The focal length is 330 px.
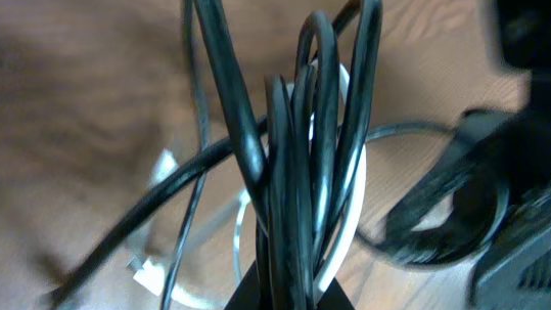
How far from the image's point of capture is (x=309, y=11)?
34.5 centimetres

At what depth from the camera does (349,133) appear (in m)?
0.074

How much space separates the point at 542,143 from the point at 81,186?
22.8 cm

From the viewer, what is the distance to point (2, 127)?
18.2 cm

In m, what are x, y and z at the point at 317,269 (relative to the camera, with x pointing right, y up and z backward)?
(0.009, -0.024, -0.070)

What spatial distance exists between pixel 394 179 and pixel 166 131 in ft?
0.824

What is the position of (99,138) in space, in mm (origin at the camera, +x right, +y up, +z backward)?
(-108, 10, -208)

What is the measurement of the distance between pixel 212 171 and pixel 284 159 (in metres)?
0.184

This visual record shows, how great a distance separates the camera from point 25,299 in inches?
6.76

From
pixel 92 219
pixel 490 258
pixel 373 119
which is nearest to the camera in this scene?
pixel 490 258

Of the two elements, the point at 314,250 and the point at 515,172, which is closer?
the point at 314,250

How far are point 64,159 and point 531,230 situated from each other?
0.731ft

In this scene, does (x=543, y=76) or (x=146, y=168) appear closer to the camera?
(x=543, y=76)

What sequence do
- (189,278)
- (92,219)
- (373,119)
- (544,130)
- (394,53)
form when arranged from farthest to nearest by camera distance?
(394,53)
(373,119)
(189,278)
(92,219)
(544,130)

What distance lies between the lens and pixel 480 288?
0.309ft

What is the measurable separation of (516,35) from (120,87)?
21.8cm

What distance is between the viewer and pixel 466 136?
0.142 metres

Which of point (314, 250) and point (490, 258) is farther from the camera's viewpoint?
point (490, 258)

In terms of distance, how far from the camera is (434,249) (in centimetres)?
13.7

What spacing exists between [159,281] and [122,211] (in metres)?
0.050

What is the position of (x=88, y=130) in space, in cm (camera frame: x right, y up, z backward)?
(-11.3, 1.5, -20.5)

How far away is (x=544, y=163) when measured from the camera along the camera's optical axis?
118 millimetres

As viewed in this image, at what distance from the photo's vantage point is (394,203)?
1.170 ft
